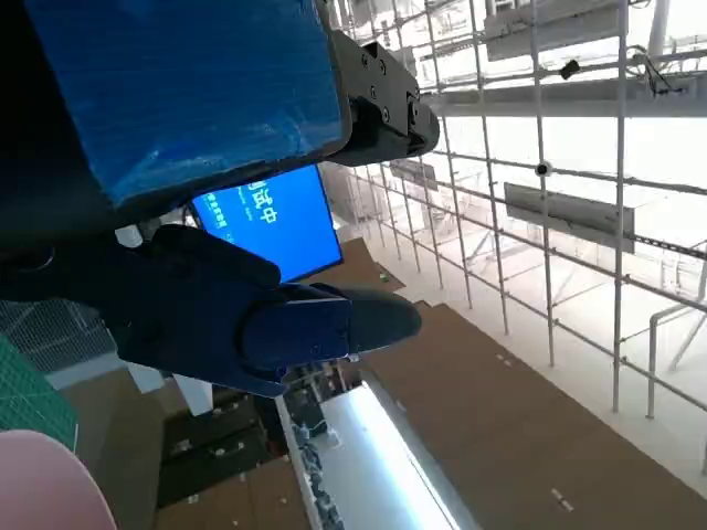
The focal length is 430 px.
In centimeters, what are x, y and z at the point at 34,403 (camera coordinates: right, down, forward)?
(-32.0, 13.7, 43.3)

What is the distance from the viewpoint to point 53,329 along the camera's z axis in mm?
1137

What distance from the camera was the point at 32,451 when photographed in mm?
266

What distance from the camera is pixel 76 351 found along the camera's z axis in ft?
3.799

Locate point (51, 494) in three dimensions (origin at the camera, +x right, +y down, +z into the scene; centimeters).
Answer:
(-18.6, 14.0, 26.5)

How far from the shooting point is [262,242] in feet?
3.759

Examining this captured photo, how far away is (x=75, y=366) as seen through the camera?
1.158 m

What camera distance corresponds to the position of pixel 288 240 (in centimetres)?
117.3

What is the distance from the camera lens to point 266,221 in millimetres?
1132

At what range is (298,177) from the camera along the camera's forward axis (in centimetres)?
113.1

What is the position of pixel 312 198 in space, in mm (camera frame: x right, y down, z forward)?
(-107, -187, 1166)

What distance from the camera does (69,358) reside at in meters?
1.152
